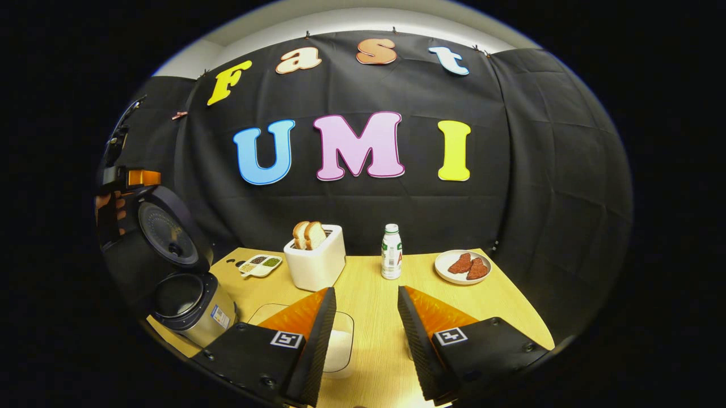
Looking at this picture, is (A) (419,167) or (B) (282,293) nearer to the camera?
(B) (282,293)

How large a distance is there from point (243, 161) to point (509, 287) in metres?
1.168

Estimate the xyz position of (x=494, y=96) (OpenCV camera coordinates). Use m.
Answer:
(0.729, -0.722, 0.627)

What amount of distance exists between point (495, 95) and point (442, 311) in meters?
1.185

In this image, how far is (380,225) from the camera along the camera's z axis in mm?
788

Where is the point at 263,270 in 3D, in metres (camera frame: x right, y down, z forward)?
(-0.381, 0.260, 0.566)

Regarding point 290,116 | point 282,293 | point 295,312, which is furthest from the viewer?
point 290,116

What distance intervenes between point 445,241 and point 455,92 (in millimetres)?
848

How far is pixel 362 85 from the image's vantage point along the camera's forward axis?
62.9 centimetres

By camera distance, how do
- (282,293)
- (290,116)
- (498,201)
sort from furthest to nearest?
(498,201)
(290,116)
(282,293)

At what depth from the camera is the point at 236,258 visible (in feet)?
2.179

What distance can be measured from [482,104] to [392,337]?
1141 millimetres

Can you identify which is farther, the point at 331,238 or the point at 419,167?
the point at 419,167

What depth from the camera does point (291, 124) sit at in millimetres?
662

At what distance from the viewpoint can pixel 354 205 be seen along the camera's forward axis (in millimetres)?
765

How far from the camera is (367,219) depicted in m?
0.782

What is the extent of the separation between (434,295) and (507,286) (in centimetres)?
24.5

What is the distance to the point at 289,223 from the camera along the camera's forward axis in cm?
77.2

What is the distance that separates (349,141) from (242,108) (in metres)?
0.599

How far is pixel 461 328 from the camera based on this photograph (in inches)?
2.50

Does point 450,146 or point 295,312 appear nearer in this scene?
point 295,312

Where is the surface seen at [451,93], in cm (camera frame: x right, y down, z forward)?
(41.4, -63.1, 63.9)

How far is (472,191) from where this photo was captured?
75.4 cm
